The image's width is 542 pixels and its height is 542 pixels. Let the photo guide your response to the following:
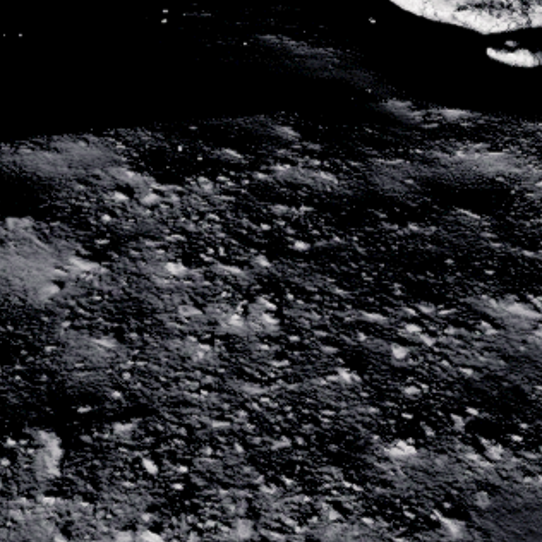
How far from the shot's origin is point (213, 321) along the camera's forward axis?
227 centimetres

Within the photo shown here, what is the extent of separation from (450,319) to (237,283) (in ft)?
3.03

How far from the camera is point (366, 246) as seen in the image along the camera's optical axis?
2.59 metres

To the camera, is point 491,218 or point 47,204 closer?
point 491,218

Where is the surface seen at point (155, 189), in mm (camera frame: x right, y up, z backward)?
(-585, 430, -3007)

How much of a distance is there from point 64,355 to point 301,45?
391 centimetres

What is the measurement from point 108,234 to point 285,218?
84 cm

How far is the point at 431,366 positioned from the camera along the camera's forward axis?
2036 mm

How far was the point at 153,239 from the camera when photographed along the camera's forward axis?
269 centimetres

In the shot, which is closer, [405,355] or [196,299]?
[405,355]

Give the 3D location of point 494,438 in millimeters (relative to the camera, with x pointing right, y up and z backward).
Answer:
(773, -574, -1791)

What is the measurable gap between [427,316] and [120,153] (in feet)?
6.65

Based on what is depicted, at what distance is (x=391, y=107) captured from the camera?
3722mm

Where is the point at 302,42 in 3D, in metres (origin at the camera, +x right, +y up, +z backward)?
(0.33, 2.15, -5.17)

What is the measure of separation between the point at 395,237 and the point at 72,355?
150 centimetres

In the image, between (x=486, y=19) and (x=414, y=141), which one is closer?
(x=414, y=141)

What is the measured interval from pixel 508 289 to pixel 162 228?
1650 mm

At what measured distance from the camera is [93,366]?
6.98ft

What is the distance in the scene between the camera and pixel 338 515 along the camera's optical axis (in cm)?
164

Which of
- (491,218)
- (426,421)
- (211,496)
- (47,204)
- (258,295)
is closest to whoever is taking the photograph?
(211,496)

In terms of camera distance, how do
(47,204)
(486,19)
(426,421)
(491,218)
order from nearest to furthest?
(426,421)
(491,218)
(47,204)
(486,19)

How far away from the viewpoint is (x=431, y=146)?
330 cm

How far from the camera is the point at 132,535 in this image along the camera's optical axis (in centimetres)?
165
